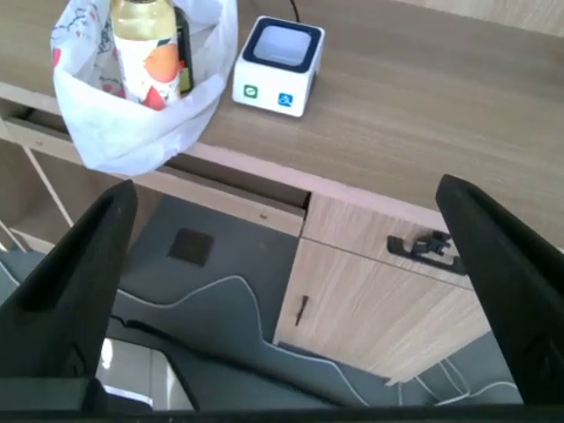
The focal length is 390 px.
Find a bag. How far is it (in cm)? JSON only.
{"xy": [134, 112], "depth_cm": 39.8}
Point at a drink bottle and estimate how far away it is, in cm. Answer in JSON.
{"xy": [141, 42], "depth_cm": 36.6}
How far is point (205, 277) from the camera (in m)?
1.119
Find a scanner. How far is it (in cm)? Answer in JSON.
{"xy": [280, 65], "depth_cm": 46.5}
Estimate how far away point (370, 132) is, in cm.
49.2
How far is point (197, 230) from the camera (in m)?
1.212
